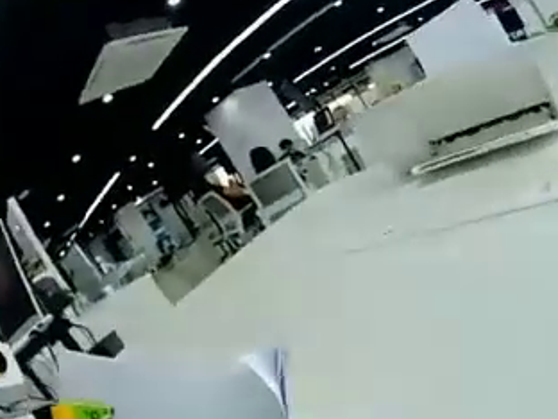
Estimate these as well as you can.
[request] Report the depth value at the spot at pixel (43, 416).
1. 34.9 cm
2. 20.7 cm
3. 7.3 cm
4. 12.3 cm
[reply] 2
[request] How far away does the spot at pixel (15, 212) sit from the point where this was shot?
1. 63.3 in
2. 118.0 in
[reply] 2
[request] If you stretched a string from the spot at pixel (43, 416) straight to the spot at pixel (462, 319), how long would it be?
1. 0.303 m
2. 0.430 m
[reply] 1
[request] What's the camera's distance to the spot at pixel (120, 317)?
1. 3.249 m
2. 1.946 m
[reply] 2
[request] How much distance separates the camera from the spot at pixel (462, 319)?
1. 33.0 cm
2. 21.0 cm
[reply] 2
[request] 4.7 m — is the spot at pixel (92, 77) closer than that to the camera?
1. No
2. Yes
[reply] 2
